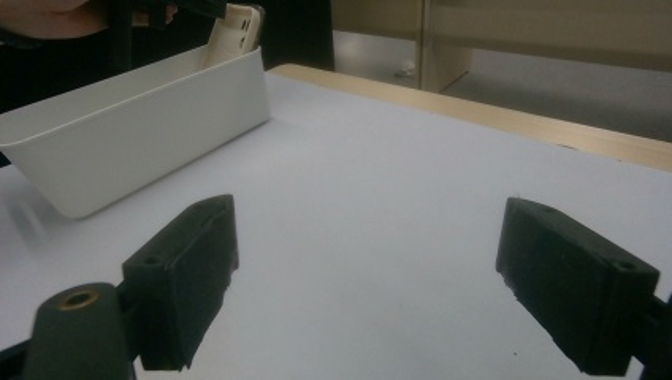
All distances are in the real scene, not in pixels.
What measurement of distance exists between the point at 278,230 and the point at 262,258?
0.108 ft

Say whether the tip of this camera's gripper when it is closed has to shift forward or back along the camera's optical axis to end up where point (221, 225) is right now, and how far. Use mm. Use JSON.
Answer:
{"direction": "back", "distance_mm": 29}

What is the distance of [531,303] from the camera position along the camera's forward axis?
0.085 m

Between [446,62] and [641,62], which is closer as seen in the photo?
[641,62]

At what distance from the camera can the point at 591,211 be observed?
0.278 meters

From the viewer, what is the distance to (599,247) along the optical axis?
6.9cm

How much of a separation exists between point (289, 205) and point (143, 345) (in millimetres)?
263

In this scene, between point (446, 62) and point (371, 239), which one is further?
point (446, 62)

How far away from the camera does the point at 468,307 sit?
226 millimetres

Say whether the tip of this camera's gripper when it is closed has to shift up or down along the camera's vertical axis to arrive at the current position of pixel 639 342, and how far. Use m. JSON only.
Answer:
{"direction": "down", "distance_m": 0.022}

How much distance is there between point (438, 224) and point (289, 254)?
12.5cm

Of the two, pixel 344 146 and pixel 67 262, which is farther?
pixel 344 146

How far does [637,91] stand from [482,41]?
92.8 centimetres

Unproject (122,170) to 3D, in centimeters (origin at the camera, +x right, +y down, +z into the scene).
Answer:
(-21.6, -2.0, 34.8)

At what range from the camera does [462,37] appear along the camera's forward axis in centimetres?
163.4

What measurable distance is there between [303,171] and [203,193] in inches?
4.15

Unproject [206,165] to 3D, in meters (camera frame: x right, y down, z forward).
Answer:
(-0.148, -0.028, 0.398)

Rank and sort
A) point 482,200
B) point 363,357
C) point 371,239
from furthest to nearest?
point 482,200, point 371,239, point 363,357

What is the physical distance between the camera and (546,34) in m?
1.402

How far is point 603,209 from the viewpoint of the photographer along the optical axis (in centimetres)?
27.9

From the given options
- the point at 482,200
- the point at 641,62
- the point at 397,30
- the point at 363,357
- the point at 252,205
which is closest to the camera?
the point at 363,357

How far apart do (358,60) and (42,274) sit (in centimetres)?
255.7

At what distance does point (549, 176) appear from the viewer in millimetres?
319

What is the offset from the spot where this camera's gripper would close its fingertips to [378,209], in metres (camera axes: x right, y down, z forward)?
(0.029, 0.011, 0.197)

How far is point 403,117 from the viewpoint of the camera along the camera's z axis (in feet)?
1.433

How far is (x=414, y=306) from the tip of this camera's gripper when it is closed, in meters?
0.146

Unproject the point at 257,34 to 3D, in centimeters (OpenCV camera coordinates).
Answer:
(-9.4, -18.9, 41.6)
